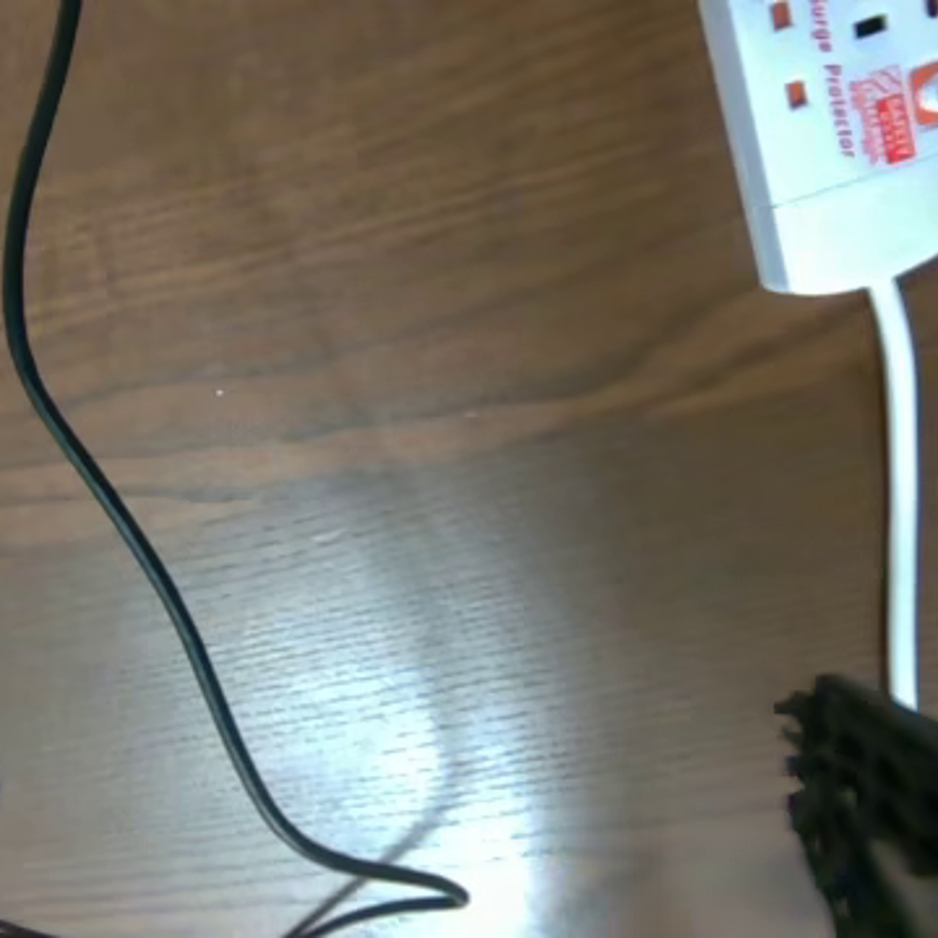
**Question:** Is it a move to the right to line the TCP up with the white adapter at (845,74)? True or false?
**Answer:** true

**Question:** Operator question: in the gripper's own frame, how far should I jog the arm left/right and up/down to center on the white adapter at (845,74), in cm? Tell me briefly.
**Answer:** Go 14.1 centimetres right and 7.3 centimetres up.

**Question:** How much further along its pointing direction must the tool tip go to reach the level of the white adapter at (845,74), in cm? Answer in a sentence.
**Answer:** The axial distance from the jaws to the white adapter at (845,74) is 19.3 centimetres.

